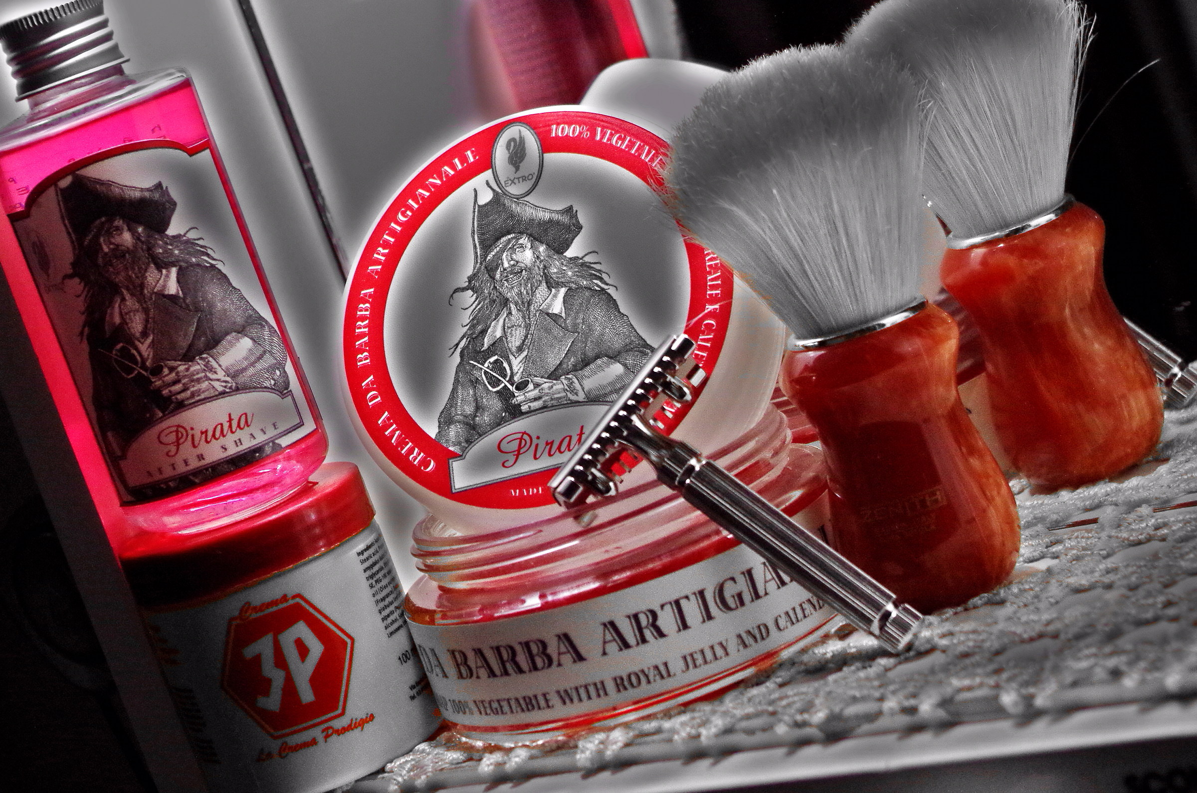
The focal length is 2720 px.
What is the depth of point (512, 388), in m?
0.51
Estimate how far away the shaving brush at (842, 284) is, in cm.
52.5
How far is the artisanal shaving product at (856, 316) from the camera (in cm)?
52.5
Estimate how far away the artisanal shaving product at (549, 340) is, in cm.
55.8
